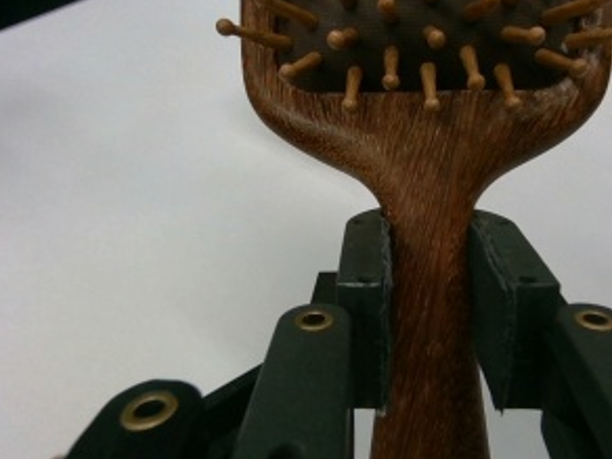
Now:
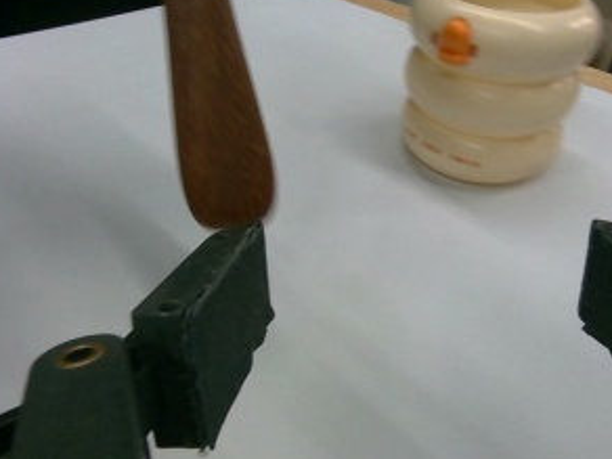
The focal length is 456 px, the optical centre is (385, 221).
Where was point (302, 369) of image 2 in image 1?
[163, 329]
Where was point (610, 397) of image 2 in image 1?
hidden
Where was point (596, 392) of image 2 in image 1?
hidden
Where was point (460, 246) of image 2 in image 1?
[320, 207]
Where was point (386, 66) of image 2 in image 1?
hidden
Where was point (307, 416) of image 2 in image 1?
[161, 366]
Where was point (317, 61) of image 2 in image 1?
[225, 39]
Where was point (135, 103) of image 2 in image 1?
[51, 106]
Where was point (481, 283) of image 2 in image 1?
[331, 240]
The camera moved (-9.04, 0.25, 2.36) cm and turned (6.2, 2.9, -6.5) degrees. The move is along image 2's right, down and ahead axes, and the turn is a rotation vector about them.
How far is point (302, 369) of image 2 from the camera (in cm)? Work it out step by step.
In image 1: (163, 329)
Lens distortion: small
With the camera's turn undone = (163, 329) rotated by (-6.2, -2.9, 6.5) degrees = (112, 357)
Disparity in x = 112 − 302 = -190 px
Pixels from centre = 112 − 385 = -273 px
Depth = (focal length × move right − pixels from centre × move ahead) / disparity = (456 × (-9.04) − (-273) × 2.36) / (-190) = (-4122.24 − (-644.28)) / (-190) = -3477.96 / (-190) = 18.3 cm
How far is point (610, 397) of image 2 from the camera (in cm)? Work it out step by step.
In image 1: hidden, so can't triangulate
Estimated depth ≈ 18.0 cm
